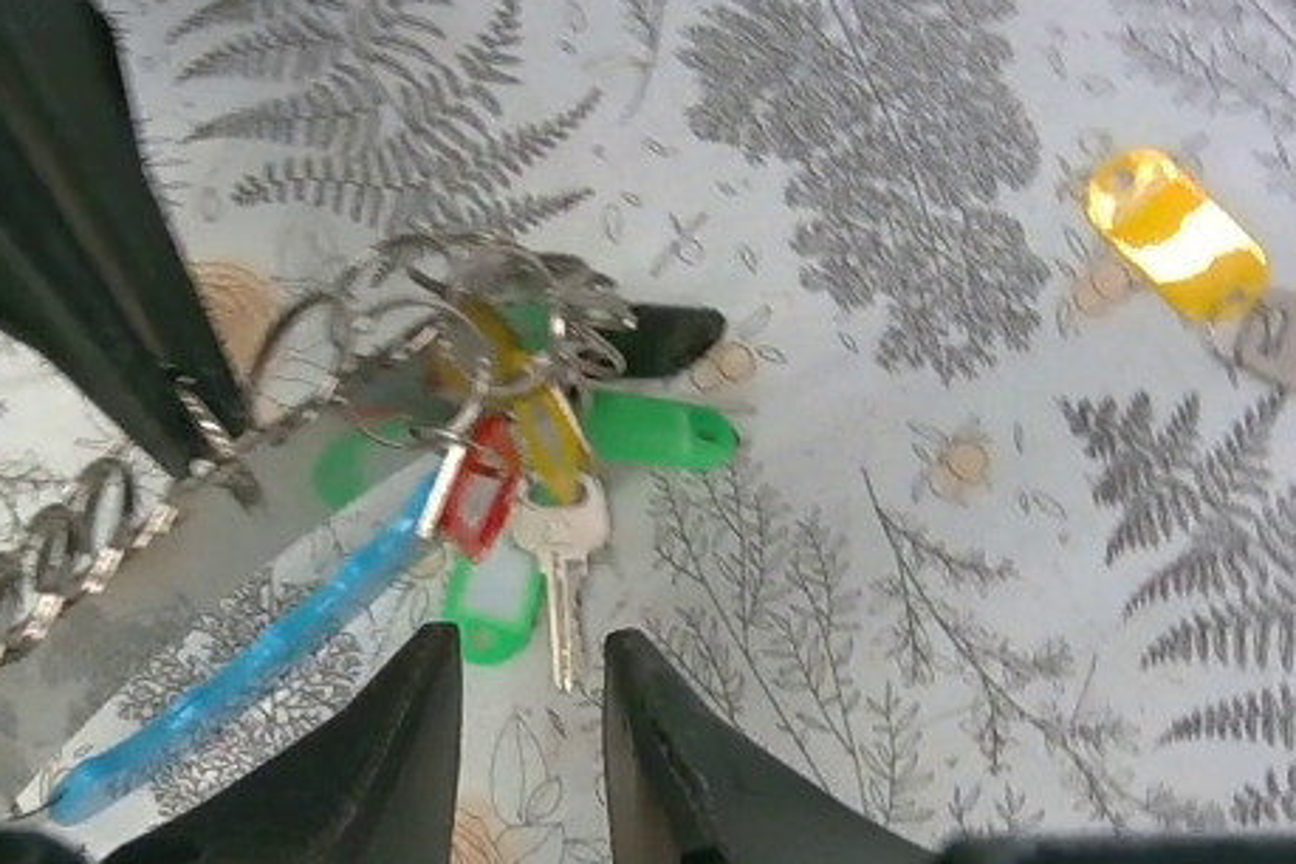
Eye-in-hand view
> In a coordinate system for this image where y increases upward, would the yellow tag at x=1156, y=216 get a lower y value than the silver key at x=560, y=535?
No.
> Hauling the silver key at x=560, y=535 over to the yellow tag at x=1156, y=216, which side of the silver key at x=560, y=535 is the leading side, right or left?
Right.
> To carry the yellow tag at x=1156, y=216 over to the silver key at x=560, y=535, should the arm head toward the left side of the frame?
Yes.
